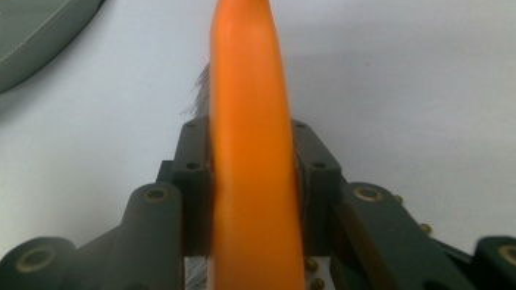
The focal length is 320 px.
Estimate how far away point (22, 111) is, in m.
0.23
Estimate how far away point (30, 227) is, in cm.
17.9
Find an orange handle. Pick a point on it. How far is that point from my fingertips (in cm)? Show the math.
Where the fingertips would meet: at (240, 143), depth ≈ 11.2 cm
Orange handle: at (256, 258), depth ≈ 7.2 cm
Forward = object depth - fingertip depth = 7.2 - 11.2 = -4.0 cm
Right of the fingertips ≈ 0.0 cm
Down from the fingertips ≈ 2.4 cm
Straight-line distance = √(forward² + right² + down²) = √((-4.0)² + 0.0² + 2.4²) = 4.7 cm
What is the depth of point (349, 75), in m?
0.15
